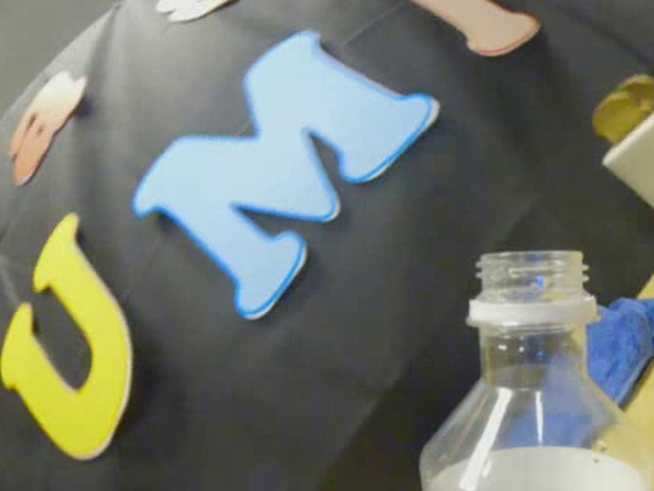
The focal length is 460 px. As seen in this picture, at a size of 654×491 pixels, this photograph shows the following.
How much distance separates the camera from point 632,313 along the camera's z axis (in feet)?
1.18

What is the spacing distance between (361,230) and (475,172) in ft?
0.53

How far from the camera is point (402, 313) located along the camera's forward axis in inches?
20.08

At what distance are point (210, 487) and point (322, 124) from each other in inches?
21.82

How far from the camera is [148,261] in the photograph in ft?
2.00

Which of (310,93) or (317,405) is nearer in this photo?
(317,405)

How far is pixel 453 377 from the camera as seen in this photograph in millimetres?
485

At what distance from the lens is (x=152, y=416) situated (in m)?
0.56

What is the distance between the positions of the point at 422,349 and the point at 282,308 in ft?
0.58

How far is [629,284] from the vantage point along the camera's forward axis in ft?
1.53

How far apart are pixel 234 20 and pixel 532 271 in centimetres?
79.5

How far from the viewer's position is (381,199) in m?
0.55

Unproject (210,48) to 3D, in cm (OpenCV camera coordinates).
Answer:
(-23.5, -36.8, 68.8)

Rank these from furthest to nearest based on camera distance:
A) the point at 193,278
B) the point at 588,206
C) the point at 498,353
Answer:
the point at 193,278, the point at 588,206, the point at 498,353

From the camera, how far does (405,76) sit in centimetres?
59.1

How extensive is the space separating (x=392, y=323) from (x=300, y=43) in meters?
0.49

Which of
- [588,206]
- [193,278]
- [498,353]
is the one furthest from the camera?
[193,278]

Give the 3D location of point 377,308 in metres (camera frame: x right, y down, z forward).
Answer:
(0.058, 0.082, 0.518)

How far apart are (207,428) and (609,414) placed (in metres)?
0.56

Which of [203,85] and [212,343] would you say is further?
[203,85]

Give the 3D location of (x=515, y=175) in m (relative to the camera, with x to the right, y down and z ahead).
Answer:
(0.229, -0.105, 0.526)

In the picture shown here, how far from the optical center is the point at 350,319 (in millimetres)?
521

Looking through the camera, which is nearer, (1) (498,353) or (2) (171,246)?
(1) (498,353)
